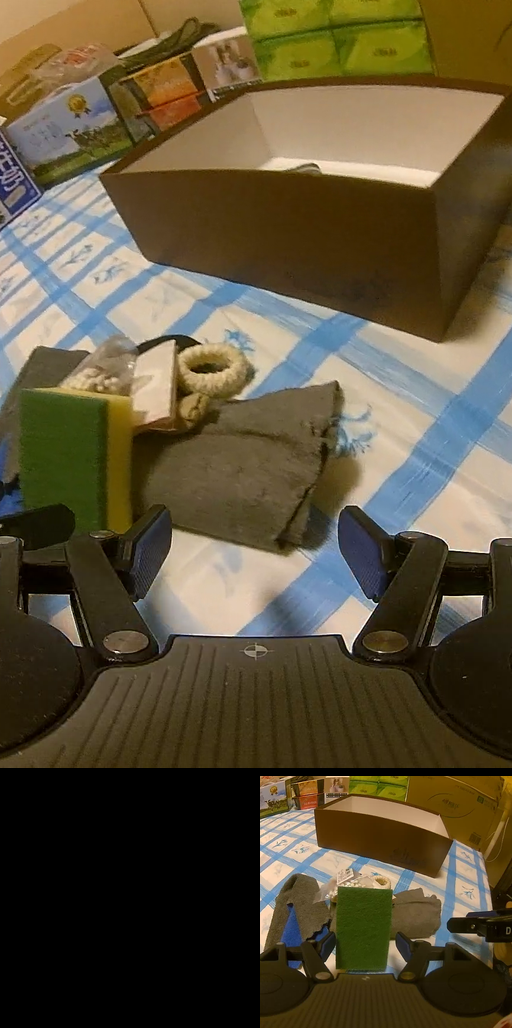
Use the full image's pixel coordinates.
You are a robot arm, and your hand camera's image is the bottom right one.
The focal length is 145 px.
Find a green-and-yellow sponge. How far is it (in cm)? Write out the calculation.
Pixel: (363, 928)
Edges: (335, 928), (391, 930)
Size in the image = √((391 - 335)² + (930 - 928)²) = 56 px
Actual size ≈ 5.6 cm
Distance from the camera = focal length × actual size / size in the image = 145 × 5.6 / 56 = 14.5 cm
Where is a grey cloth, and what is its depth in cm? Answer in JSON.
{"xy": [414, 916], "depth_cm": 22.8}
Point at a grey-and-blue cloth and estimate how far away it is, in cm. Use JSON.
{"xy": [298, 908], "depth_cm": 21.1}
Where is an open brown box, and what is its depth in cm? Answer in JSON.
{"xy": [381, 836], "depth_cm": 30.8}
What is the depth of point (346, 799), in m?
0.429
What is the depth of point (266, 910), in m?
0.247
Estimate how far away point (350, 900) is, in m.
0.141
